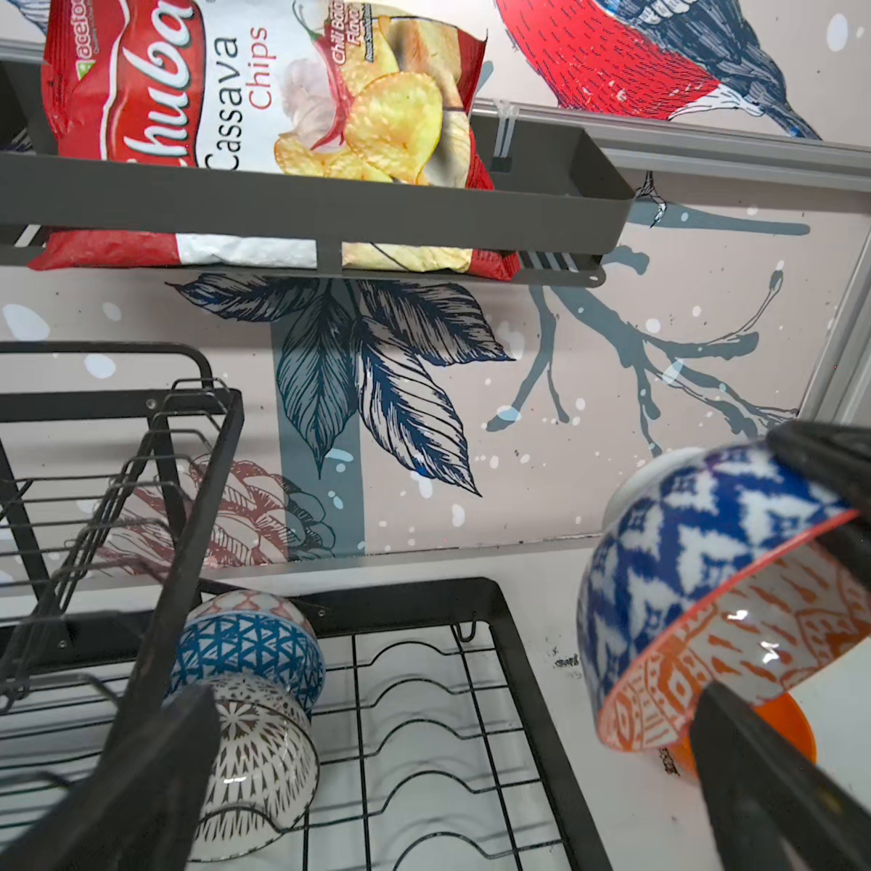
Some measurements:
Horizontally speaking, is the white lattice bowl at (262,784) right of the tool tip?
No

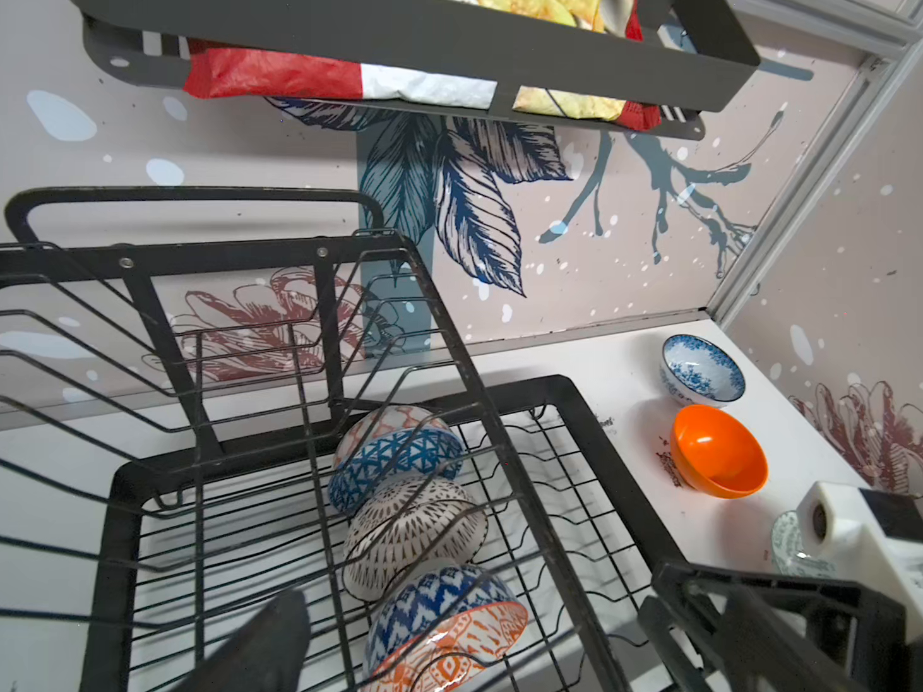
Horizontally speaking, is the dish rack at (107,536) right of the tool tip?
No

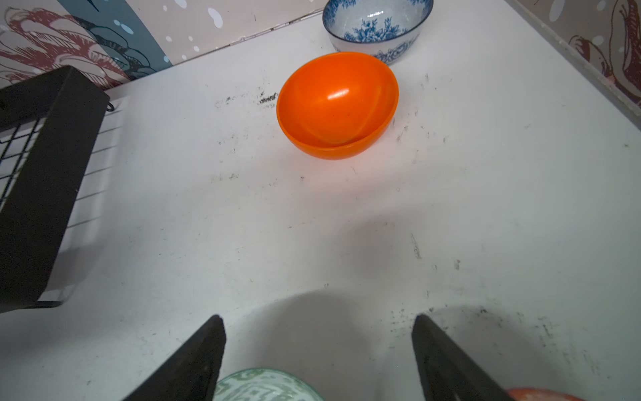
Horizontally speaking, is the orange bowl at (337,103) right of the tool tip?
Yes

